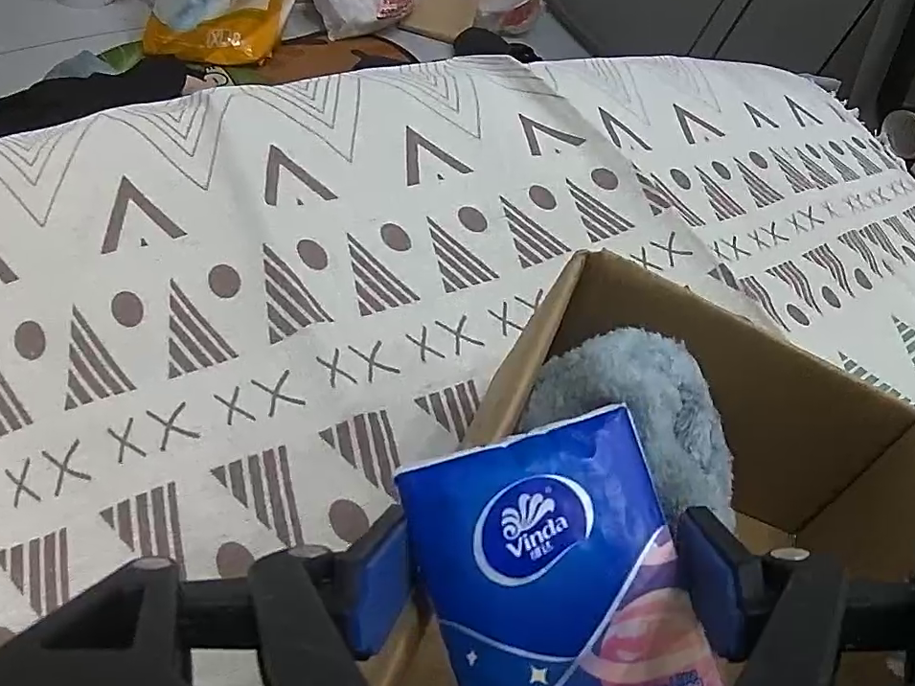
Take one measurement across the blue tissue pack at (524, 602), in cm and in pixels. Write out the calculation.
True size ≈ 4.5 cm
Edge pixels: (441, 632), (674, 551)
Size in the image = sqrt((674 - 441)^2 + (632 - 551)^2) = 247 px
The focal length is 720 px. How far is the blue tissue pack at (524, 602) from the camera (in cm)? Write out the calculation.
Distance from the camera = focal length * true size / size in the image = 720 * 4.5 / 247 = 13.1 cm
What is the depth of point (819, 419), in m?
0.264
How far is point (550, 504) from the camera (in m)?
0.127
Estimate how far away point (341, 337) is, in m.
0.294
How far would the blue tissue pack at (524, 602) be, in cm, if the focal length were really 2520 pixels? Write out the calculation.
Distance from the camera = focal length * true size / size in the image = 2520 * 4.5 / 247 = 45.9 cm
